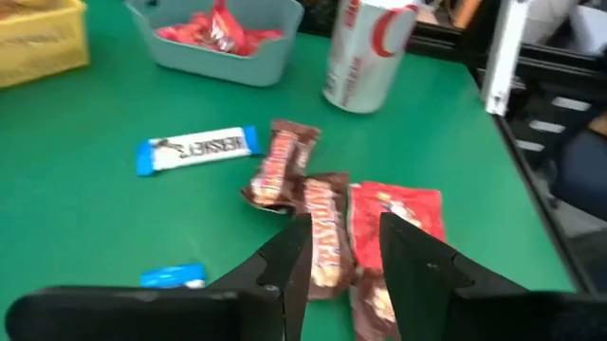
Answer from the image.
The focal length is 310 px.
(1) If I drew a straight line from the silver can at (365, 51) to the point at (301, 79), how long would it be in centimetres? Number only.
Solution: 10.1
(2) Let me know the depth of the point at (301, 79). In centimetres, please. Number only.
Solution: 34.2
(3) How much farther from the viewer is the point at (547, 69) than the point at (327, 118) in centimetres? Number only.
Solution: 12.0
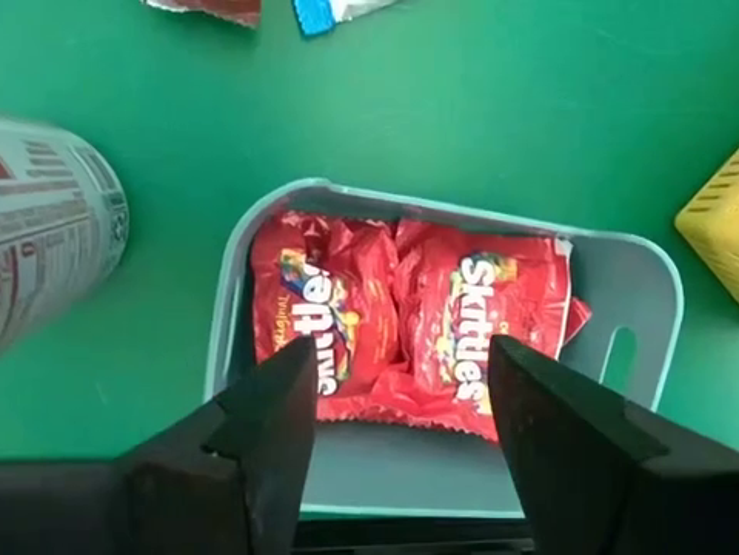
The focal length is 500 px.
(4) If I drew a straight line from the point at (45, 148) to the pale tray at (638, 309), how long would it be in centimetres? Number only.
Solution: 20.0
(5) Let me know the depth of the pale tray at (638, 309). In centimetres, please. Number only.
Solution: 18.7
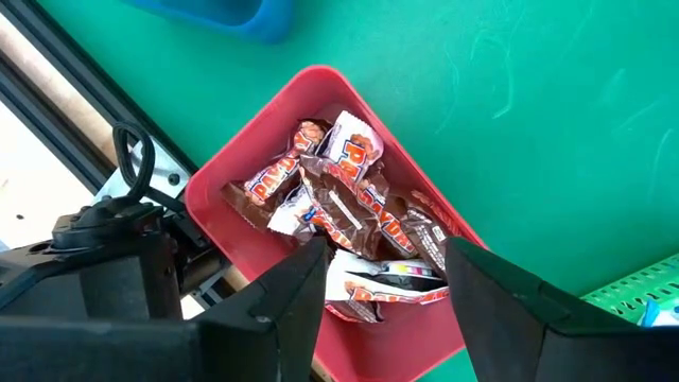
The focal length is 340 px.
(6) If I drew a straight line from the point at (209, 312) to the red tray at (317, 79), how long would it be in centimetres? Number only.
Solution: 16.9
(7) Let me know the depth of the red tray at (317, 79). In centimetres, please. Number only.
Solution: 20.5
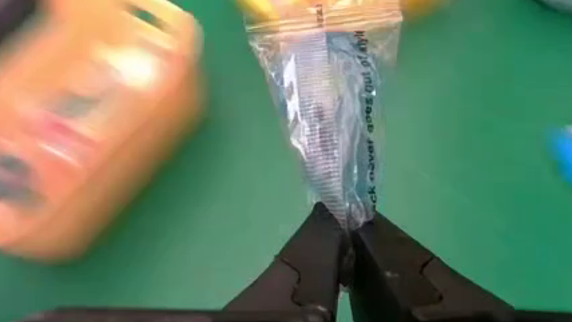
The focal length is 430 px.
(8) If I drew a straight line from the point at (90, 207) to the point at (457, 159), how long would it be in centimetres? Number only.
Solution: 20.1
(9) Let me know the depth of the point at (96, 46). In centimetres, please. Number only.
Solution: 27.7
